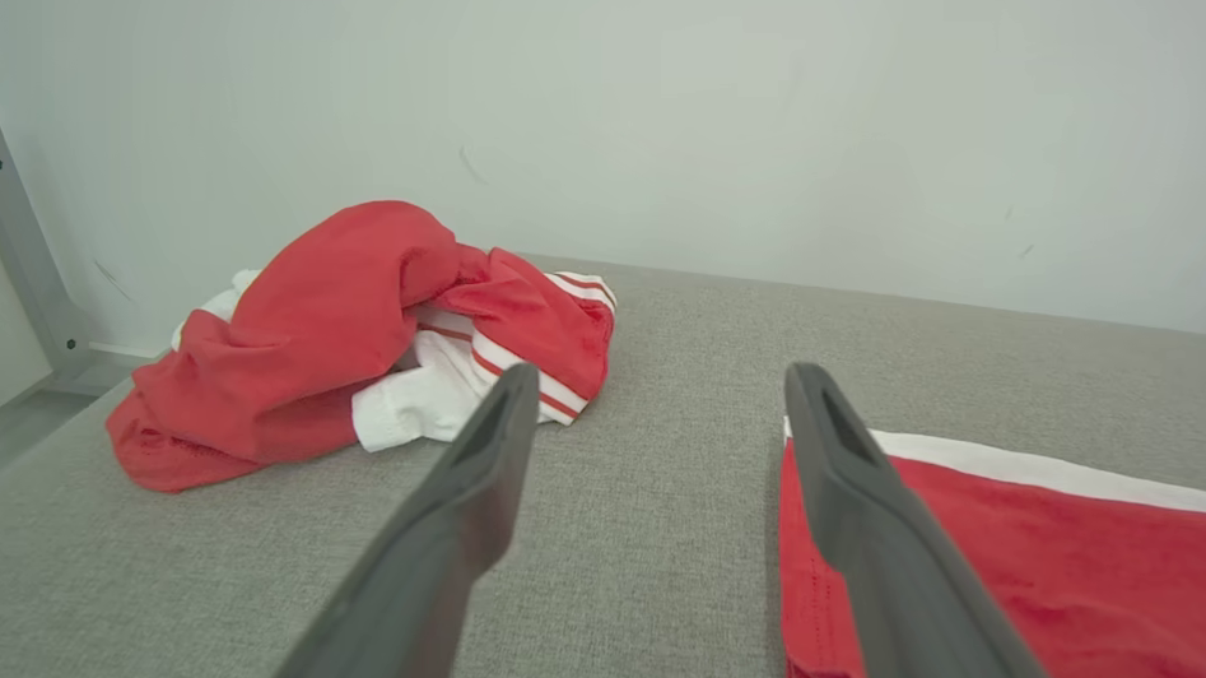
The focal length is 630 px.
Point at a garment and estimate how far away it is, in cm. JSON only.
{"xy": [290, 375], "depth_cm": 23.2}
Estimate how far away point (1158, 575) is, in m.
0.223
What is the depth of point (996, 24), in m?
0.513
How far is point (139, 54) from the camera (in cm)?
57.2
